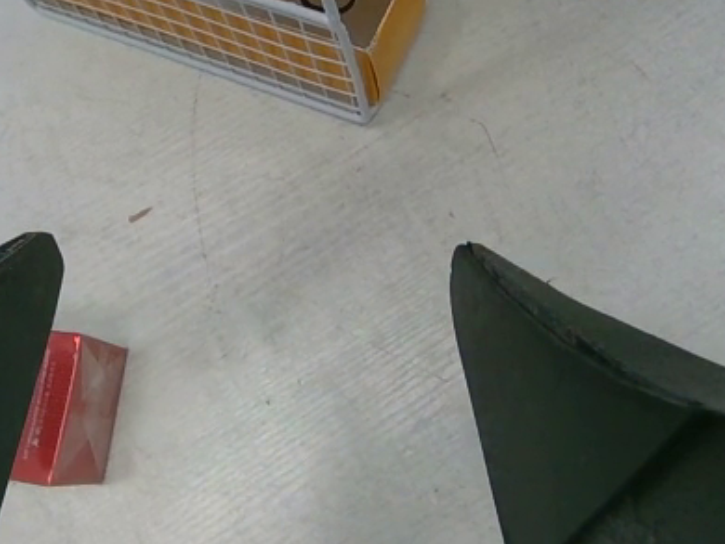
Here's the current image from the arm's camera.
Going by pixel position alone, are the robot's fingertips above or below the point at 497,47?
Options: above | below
below
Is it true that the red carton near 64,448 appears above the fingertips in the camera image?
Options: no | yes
no
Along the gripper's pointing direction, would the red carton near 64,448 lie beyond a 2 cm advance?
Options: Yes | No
No
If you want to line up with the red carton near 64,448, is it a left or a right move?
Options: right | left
left
